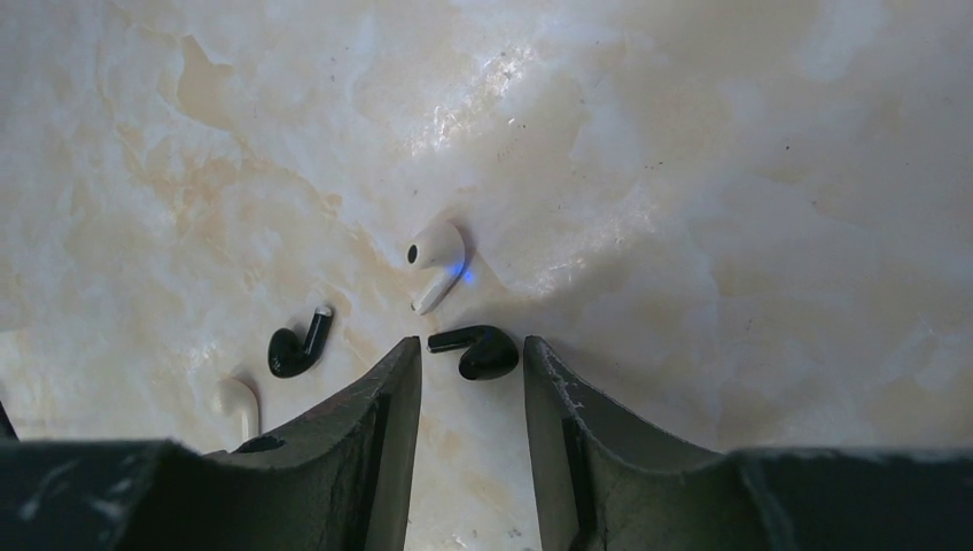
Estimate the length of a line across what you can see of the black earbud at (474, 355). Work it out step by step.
True size ≈ 1.6 cm
Edges: (469, 328), (479, 379)
Size in pixels = √((479 - 469)² + (379 - 328)²) = 52 px
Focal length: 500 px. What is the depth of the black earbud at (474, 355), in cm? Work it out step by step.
Distance from the camera = focal length · true size / size in pixels = 500 · 1.6 / 52 = 15.4 cm
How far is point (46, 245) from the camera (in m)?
0.25
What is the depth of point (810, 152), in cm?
11.8
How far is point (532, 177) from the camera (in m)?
0.15
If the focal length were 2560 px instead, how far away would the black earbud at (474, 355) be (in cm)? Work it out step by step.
Distance from the camera = focal length · true size / size in pixels = 2560 · 1.6 / 52 = 78.8 cm
